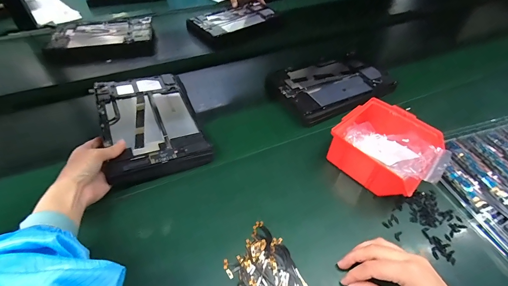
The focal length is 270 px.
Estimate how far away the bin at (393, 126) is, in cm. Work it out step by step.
Edges: (335, 125), (420, 184)
Real size ≈ 15.9 cm
Size in the image = √((420 − 335)² + (184 − 125)²) = 103 px
Depth = focal length × real size / size in the image = 270 × 15.9 / 103 = 41.7 cm
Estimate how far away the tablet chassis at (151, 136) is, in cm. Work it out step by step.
Edges: (102, 168), (212, 149)
Real size ≈ 19.8 cm
Size in the image = √((212 − 102)² + (168 − 149)²) = 112 px
Depth = focal length × real size / size in the image = 270 × 19.8 / 112 = 47.7 cm
